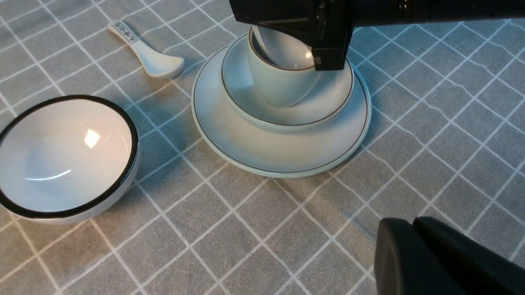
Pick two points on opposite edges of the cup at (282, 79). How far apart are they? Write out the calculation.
Actual size: about 6.3 cm
Opposite edges: (248, 59), (306, 94)
Apparent size = sqrt((306 - 248)^2 + (94 - 59)^2) = 68 px
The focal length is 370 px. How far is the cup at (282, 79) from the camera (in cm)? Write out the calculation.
Depth = focal length * actual size / apparent size = 370 * 6.3 / 68 = 34.3 cm
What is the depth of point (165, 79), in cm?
40.3
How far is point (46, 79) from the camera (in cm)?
39.4
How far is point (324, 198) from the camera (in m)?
0.34
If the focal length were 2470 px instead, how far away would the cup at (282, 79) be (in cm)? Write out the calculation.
Depth = focal length * actual size / apparent size = 2470 * 6.3 / 68 = 228.8 cm
